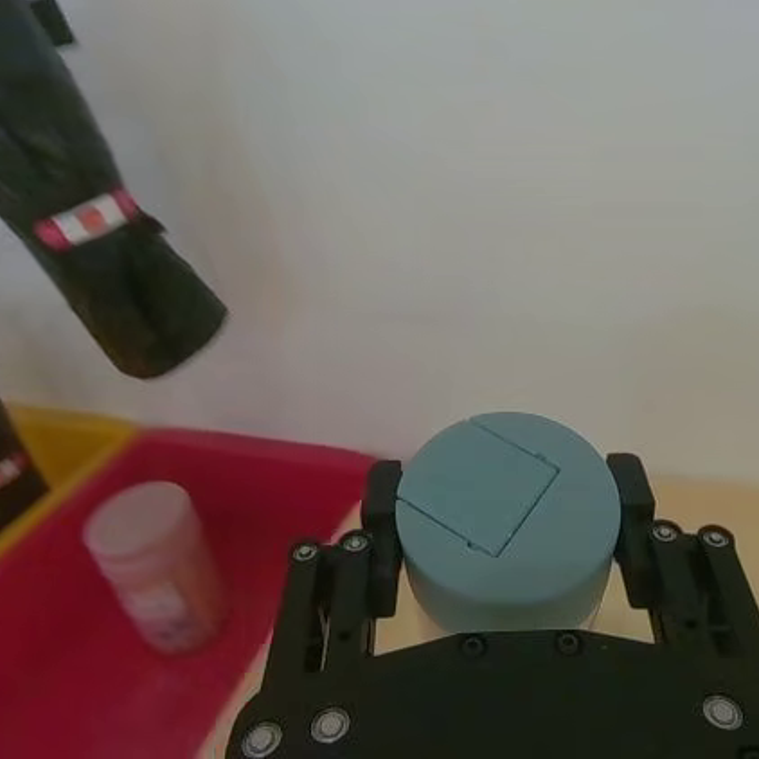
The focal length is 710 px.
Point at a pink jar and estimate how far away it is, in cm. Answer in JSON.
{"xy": [144, 542], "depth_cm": 33.8}
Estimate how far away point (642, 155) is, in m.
0.273
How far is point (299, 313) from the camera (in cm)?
37.1
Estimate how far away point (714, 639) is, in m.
0.127
